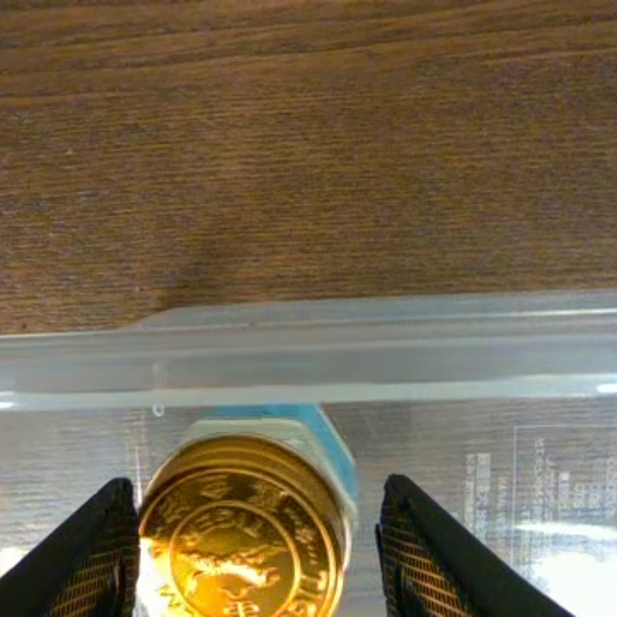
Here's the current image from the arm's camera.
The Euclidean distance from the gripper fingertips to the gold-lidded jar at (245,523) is 6 millimeters.
